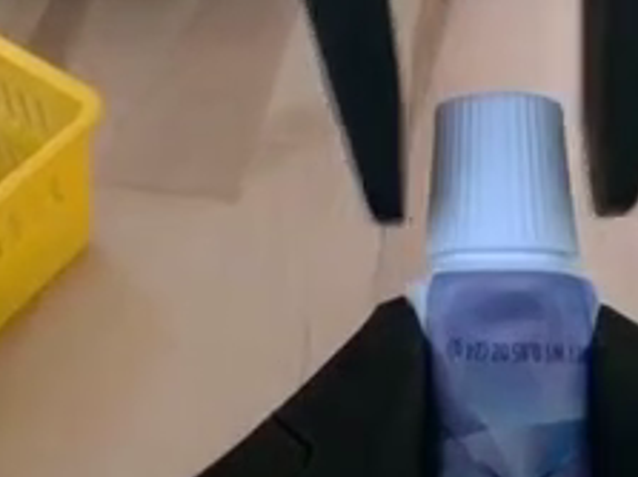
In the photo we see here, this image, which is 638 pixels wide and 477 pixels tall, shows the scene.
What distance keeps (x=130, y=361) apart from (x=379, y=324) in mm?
170

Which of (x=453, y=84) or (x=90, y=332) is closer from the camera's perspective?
(x=90, y=332)

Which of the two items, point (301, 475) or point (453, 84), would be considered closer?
point (301, 475)

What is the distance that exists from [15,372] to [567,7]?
0.221m

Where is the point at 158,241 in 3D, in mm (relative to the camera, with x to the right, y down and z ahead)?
(-46, 0, 281)

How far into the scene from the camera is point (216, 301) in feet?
0.878

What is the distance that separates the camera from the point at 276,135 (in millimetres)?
302

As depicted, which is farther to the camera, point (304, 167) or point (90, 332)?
point (304, 167)

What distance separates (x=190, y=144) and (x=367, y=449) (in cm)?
24.0

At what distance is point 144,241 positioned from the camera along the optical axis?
281mm

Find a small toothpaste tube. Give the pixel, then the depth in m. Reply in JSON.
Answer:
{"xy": [502, 415], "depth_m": 0.088}

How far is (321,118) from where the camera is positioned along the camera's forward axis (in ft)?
1.003

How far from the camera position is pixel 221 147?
30.1 centimetres

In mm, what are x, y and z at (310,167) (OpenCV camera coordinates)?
(-2, -23, 294)

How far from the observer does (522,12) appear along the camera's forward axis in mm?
329

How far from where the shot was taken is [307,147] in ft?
0.979

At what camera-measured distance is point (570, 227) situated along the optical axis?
0.317 ft
